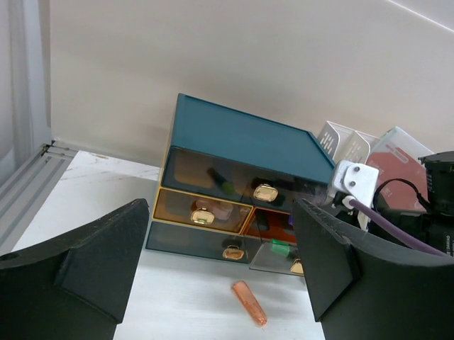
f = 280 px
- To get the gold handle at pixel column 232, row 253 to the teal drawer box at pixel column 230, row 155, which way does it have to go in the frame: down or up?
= up
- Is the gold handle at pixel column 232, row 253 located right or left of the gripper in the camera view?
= right
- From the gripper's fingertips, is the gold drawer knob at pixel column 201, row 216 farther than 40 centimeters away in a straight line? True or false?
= False.
